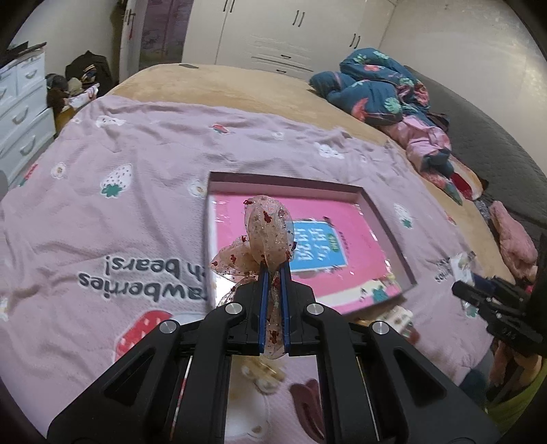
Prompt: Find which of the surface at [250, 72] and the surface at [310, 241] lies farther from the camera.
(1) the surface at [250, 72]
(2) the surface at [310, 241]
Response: 1

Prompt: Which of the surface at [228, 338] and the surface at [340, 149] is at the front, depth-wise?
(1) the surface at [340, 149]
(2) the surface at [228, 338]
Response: 2

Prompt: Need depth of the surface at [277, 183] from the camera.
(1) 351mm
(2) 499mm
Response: 1

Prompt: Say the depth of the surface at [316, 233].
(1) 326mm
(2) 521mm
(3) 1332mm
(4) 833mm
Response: 1

